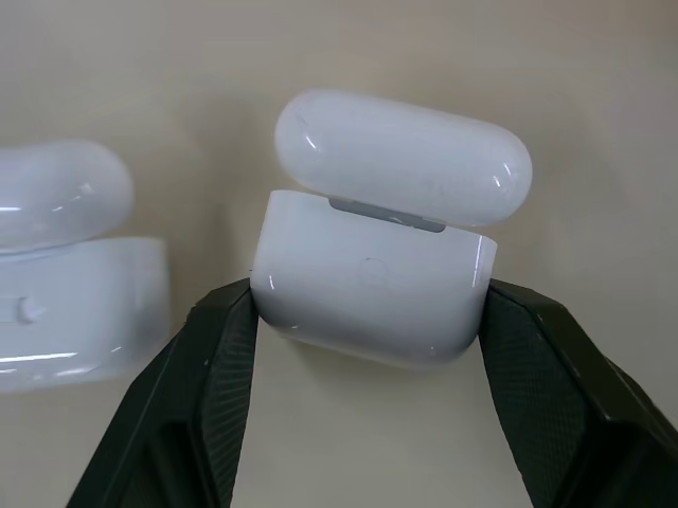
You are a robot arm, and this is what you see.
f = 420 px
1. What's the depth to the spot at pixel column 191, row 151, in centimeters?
The spot at pixel column 191, row 151 sits about 10.9cm away.
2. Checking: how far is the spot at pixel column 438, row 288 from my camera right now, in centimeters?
The depth is 8.3cm.
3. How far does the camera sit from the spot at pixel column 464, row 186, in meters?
Its depth is about 0.075m.
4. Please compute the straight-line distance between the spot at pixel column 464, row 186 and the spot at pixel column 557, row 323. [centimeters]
That's roughly 2.8cm.
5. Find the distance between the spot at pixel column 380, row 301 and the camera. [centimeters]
Close to 8.3cm.
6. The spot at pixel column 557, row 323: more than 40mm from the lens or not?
Yes.
